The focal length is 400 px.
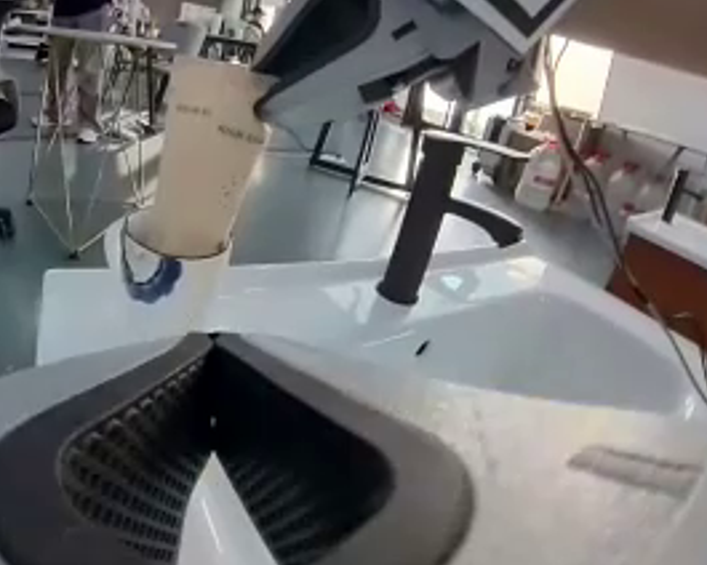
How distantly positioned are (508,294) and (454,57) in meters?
0.41

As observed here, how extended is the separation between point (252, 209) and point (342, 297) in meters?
1.48

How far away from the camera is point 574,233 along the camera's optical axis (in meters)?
2.88

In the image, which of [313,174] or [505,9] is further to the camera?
[313,174]

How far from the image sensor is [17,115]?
70.9 cm

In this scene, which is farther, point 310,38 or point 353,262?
point 353,262

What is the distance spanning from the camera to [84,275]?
11.92 inches

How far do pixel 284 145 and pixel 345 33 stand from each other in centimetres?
283.8

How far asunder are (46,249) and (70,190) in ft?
1.55

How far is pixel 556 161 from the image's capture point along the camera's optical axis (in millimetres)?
2887

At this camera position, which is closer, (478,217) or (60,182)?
(478,217)

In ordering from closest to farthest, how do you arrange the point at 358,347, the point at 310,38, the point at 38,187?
the point at 310,38
the point at 358,347
the point at 38,187

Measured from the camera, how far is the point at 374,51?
0.18 metres

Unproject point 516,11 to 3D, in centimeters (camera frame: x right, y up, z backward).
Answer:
(7.8, 10.7, -15.1)

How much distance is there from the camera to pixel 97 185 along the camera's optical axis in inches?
55.95

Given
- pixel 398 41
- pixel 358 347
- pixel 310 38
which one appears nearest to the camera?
pixel 398 41

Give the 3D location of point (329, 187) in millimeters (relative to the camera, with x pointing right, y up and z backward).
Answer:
(-127, 541, -2350)

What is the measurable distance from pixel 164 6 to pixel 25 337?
576.1 cm

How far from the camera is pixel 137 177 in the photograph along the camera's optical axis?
5.270 feet

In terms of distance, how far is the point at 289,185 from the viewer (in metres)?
2.21

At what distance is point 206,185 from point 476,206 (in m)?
0.26

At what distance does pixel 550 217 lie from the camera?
3067mm

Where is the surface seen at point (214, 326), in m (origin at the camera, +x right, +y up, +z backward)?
(-0.110, -0.040, -0.330)
